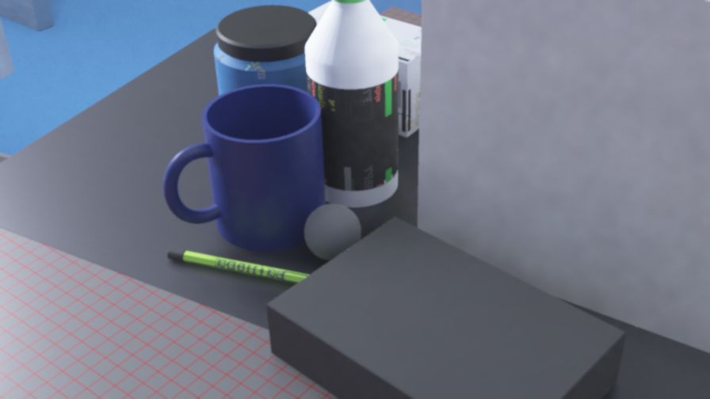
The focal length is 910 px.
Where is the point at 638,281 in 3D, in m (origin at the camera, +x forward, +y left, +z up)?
(0.563, -0.175, -0.051)

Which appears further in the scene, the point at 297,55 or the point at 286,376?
the point at 297,55

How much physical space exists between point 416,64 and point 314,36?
0.132m

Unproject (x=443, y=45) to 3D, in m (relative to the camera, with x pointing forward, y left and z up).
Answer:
(0.555, -0.054, 0.094)

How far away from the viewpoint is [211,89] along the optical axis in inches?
33.81

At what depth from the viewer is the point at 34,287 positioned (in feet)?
2.056

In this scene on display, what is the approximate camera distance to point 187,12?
2805mm

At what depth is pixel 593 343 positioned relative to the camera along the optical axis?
20.08 inches

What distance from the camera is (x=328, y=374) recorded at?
531mm

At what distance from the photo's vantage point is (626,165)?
0.526 meters

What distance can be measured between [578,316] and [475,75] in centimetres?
15.6

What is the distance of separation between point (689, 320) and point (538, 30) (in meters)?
0.201

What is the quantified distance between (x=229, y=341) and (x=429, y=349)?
140mm

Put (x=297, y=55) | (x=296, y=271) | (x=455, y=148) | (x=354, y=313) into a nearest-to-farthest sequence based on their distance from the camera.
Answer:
(x=354, y=313) < (x=455, y=148) < (x=296, y=271) < (x=297, y=55)

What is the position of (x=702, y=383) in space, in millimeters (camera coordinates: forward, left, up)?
(539, -206, -109)

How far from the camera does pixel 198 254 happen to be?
641mm

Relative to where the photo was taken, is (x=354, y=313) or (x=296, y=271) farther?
(x=296, y=271)

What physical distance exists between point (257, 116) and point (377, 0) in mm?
1686

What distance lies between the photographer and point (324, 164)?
68.4cm

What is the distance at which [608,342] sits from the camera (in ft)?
1.676

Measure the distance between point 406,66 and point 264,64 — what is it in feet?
0.383

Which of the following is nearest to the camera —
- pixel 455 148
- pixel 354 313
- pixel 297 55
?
pixel 354 313

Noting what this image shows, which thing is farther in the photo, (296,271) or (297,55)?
(297,55)
